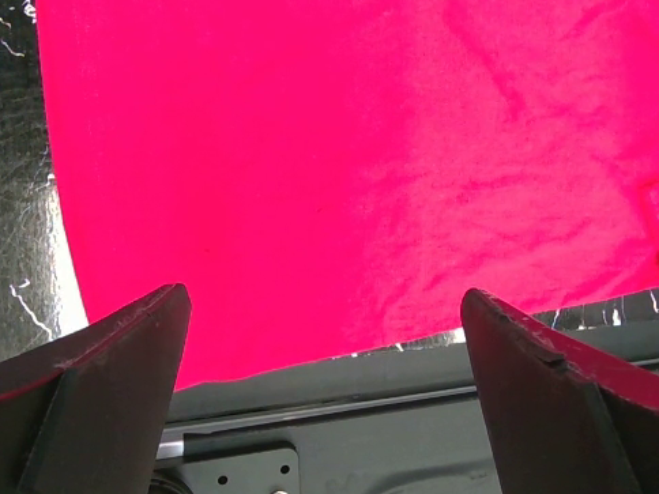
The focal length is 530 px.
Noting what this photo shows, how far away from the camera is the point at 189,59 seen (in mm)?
312

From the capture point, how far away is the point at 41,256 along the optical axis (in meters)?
0.303

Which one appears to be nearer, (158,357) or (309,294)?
(158,357)

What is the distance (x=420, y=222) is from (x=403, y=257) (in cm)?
2.7

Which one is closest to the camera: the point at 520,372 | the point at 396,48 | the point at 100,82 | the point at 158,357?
the point at 520,372

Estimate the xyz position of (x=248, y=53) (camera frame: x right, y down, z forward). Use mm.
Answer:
(-50, -119, 321)

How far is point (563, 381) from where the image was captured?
8.5cm

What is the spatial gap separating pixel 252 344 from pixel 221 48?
0.609ft

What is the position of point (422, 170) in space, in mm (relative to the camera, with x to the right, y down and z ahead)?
(64, -52, 363)

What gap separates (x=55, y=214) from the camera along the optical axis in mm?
302

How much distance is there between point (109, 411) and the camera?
99mm

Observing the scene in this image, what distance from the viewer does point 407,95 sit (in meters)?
0.354

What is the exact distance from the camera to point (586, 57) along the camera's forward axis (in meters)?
0.390

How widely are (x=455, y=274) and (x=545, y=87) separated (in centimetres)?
15.2

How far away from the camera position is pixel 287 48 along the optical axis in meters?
0.327

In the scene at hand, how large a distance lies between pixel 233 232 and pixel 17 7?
0.172m

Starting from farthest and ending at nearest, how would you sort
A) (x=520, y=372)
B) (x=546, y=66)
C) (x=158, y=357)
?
1. (x=546, y=66)
2. (x=158, y=357)
3. (x=520, y=372)

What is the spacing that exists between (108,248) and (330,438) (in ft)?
0.633

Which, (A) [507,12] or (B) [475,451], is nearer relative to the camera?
(A) [507,12]

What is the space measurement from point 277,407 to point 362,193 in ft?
0.513

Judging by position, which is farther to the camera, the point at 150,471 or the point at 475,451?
the point at 475,451

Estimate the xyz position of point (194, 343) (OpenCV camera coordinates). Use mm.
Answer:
(-84, 60, 333)

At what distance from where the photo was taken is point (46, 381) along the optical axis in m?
0.079
